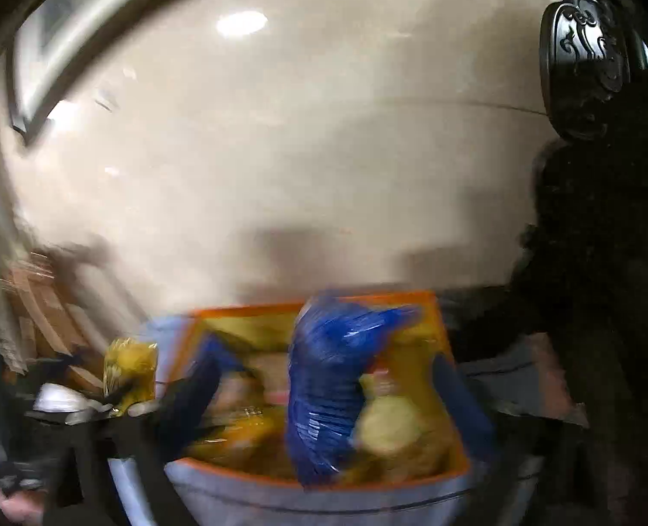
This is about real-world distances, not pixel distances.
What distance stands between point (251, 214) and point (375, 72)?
21.1cm

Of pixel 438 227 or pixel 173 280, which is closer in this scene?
pixel 438 227

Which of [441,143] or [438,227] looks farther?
[438,227]

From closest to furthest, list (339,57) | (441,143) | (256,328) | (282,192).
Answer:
(339,57)
(441,143)
(282,192)
(256,328)

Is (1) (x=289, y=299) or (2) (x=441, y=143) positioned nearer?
(2) (x=441, y=143)

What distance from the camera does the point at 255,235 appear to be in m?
0.324

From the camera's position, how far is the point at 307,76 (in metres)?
0.207

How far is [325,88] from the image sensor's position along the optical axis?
214 mm

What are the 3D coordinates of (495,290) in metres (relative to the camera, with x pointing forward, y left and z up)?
(0.328, -0.251, -0.038)

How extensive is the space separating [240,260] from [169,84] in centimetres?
25.2

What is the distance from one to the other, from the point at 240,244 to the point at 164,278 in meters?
0.182

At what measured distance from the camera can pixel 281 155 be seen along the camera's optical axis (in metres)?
0.260

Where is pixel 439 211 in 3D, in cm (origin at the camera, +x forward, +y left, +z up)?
(28.0, -13.3, 6.1)

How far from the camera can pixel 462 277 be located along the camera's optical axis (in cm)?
33.0

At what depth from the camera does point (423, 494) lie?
19.8 centimetres

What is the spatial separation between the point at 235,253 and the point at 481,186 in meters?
0.321

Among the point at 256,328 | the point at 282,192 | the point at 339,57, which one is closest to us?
the point at 339,57

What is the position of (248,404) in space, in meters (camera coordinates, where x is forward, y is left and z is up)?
(0.325, 0.109, -0.200)

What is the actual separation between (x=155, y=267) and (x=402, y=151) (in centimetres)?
40.6

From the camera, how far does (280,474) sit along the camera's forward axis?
0.792 ft

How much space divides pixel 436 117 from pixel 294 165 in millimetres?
156

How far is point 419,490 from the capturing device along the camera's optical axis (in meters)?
0.203

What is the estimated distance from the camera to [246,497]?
23.1cm
